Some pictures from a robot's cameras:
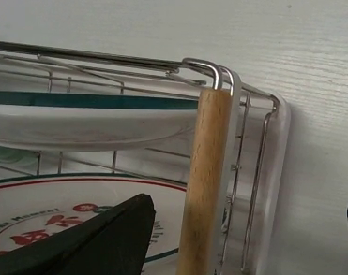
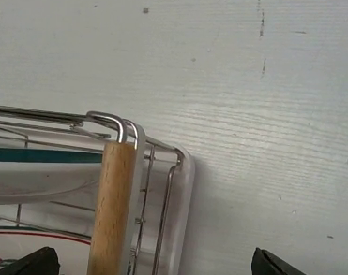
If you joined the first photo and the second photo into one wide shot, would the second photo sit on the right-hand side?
Yes
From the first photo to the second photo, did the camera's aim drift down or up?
Up
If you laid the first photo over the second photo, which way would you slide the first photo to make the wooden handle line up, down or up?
Down
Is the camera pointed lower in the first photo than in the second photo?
Yes
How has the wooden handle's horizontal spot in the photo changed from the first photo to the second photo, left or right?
Left
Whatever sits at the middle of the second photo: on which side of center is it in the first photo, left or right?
Right
